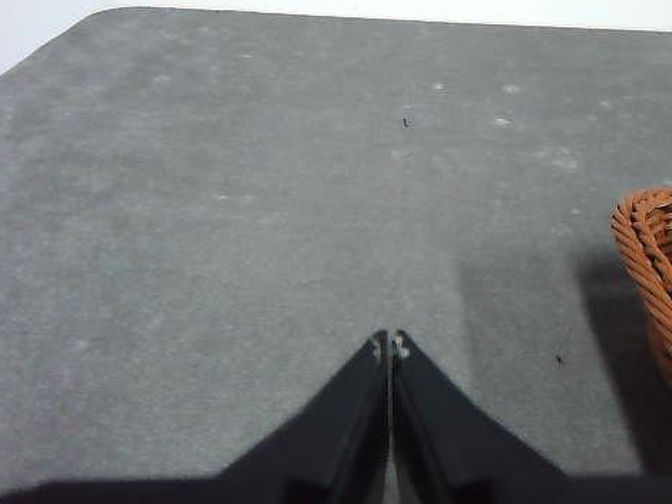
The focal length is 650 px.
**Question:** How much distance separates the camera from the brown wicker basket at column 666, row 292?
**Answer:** Estimated at 0.233 m.

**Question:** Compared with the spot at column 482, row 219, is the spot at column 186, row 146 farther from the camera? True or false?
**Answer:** true

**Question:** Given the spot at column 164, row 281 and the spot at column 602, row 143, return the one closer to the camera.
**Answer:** That's the spot at column 164, row 281.

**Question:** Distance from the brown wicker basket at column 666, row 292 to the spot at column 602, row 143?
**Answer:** Roughly 0.272 m.

